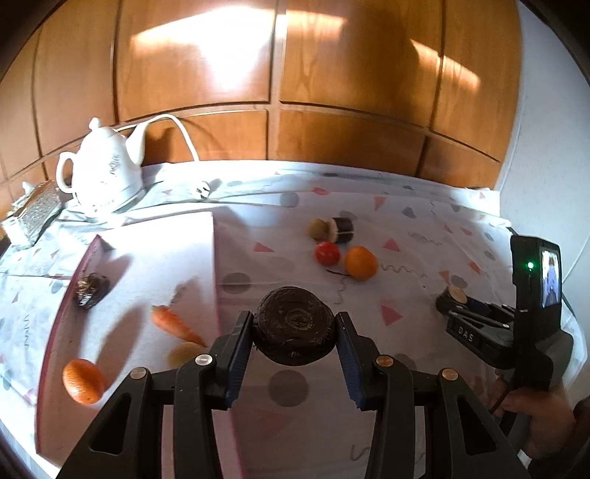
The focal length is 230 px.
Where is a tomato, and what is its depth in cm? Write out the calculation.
Pixel: (327, 253)
Edge pixels: (314, 254), (340, 254)
Span in the image = 340 − 314 = 26 px
True span ≈ 3.1 cm
Depth = focal length × true span ÷ span in the image = 230 × 3.1 ÷ 26 = 27.4 cm
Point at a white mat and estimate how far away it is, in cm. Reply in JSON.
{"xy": [122, 258], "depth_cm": 24.0}
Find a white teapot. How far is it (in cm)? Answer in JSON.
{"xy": [107, 173], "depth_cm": 27.7}
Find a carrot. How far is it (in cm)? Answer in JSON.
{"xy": [173, 324], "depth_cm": 16.5}
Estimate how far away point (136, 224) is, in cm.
25.1
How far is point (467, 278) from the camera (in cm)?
27.0
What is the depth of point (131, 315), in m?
0.18
